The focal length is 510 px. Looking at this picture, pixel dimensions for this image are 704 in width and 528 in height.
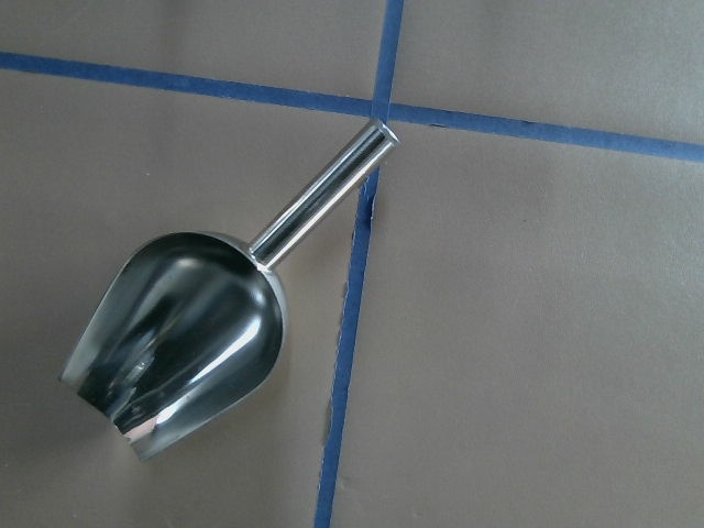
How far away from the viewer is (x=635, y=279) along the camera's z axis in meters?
0.31

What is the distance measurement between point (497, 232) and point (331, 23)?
160 millimetres

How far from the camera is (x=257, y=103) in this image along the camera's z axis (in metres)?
0.30

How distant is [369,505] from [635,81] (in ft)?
1.00

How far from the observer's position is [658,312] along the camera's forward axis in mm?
310

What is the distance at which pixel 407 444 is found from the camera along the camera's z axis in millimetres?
316

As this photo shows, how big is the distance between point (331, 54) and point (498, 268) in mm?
164

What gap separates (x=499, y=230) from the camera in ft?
1.01

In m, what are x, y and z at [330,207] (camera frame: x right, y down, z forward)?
(-0.012, -0.028, 0.261)

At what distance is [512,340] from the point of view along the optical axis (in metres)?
0.31

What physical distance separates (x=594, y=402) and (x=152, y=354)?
26.6 cm

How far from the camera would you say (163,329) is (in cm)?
28.6

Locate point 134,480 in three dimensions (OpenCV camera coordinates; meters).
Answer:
(-0.137, 0.137, 0.319)

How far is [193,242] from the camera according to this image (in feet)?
0.89

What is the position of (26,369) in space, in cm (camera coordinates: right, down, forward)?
(-20.3, 6.6, 31.6)

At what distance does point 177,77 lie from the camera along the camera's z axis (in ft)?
1.00

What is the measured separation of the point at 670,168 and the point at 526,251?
9.9cm

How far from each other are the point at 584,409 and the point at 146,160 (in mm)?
309
